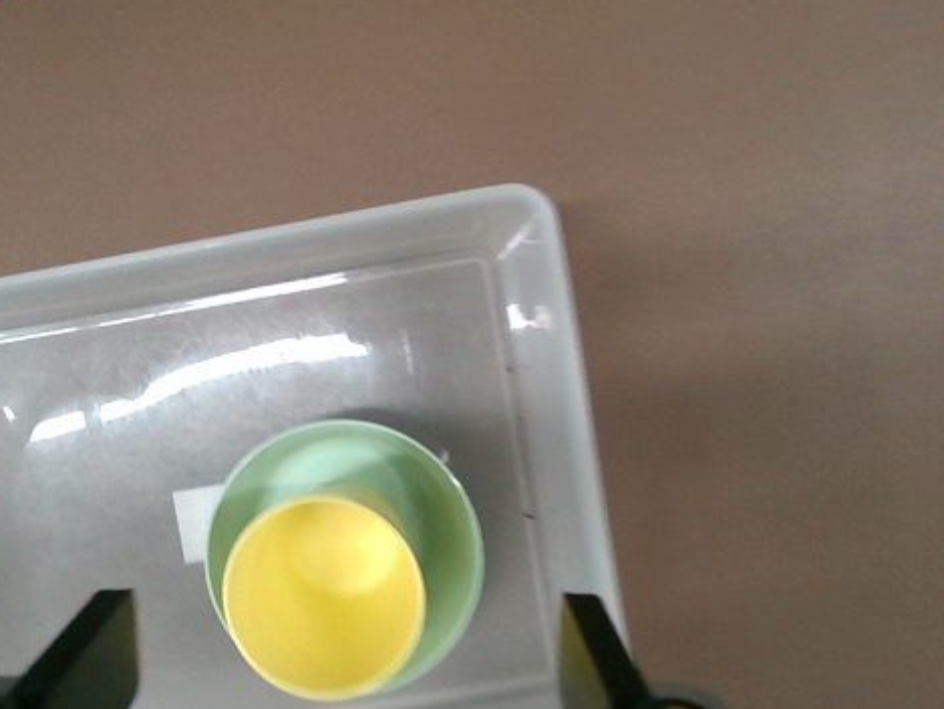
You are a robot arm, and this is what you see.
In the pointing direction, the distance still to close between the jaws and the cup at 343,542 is 0.154 metres.
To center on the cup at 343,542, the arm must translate left.
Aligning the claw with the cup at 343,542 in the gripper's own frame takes 0.012 metres to the left and 0.030 metres down.
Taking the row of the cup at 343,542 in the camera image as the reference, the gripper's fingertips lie below it.
